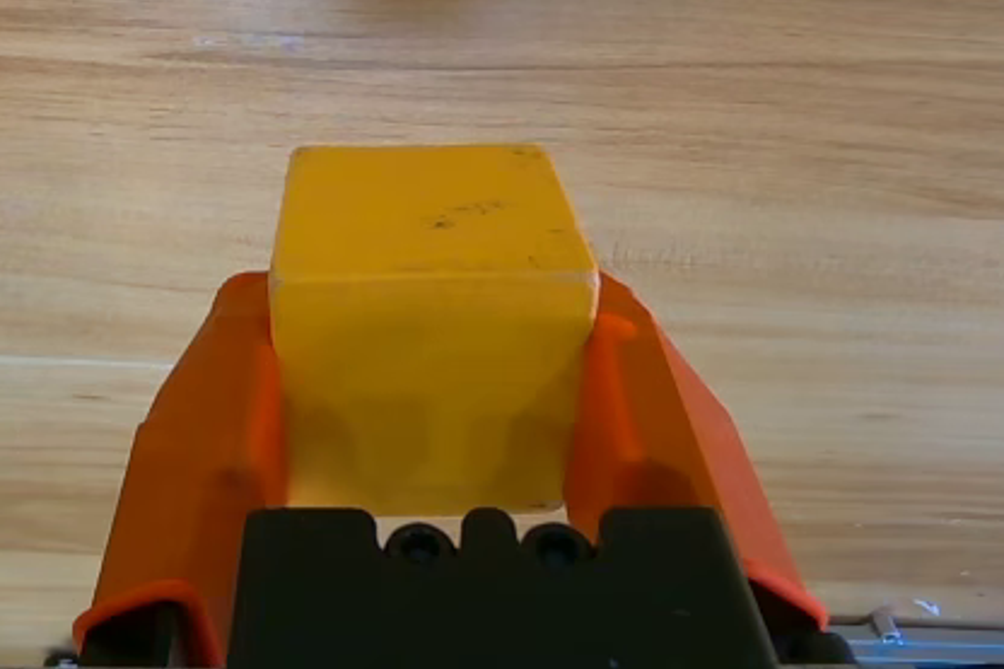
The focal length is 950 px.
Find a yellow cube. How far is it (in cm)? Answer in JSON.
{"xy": [433, 276], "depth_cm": 11.7}
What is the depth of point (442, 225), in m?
0.12
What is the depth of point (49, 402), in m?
0.28
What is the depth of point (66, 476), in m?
0.30
